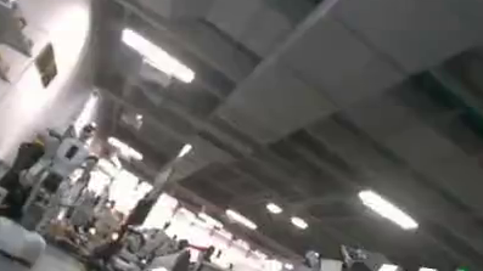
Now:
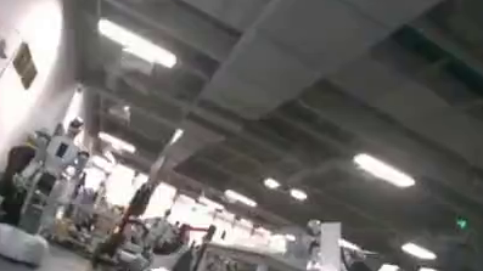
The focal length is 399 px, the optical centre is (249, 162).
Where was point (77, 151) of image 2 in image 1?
[86, 155]
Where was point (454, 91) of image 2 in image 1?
[466, 140]
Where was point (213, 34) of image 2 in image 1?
[234, 56]
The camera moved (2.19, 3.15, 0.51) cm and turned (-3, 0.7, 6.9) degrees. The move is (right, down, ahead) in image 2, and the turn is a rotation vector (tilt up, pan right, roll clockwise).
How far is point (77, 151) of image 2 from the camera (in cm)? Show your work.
Same point in image 1: (86, 155)
Lens distortion: small
Without the rotation = (86, 155) rotated by (3, -0.7, -6.9) degrees = (79, 154)
Shift in y = 154 - 151 = 3 px, too small to triangulate
Depth ~ 368.1 cm
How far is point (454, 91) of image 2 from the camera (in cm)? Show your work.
Same point in image 1: (466, 140)
Lens distortion: small
Without the rotation = (466, 140) rotated by (3, -0.7, -6.9) degrees = (456, 94)
Shift in y = 94 - 91 = 3 px, too small to triangulate
Depth ~ 393.4 cm
